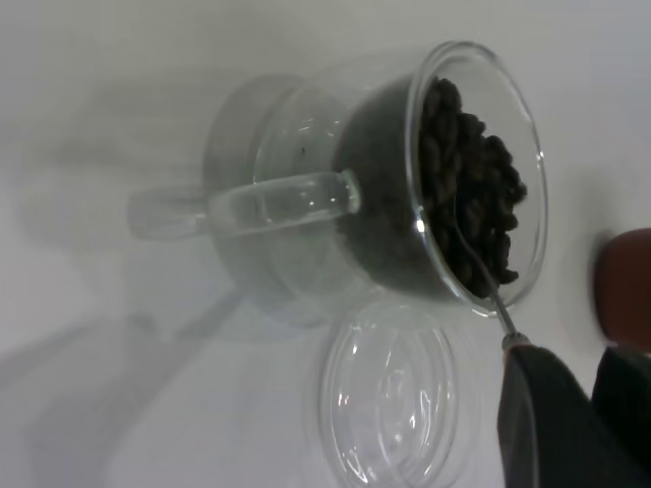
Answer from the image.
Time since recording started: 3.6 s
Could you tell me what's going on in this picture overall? A clear vessel with a handle holds a heap of small dark pieces, and a thin metal utensil is dipped into them. A round transparent piece sits beside it on a pale surface. Dark gripper parts reach in from the lower right corner.
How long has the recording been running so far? The recording has been running for 3.6 seconds.
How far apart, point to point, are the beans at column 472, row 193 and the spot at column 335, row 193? 5.8cm
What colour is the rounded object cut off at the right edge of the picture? Reddish brown
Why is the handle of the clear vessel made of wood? The handle isn't wooden; it is clear and see-through, like the rest of the vessel.
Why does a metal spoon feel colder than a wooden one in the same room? Metal conducts heat away from your hand faster than wood does, so it feels colder.
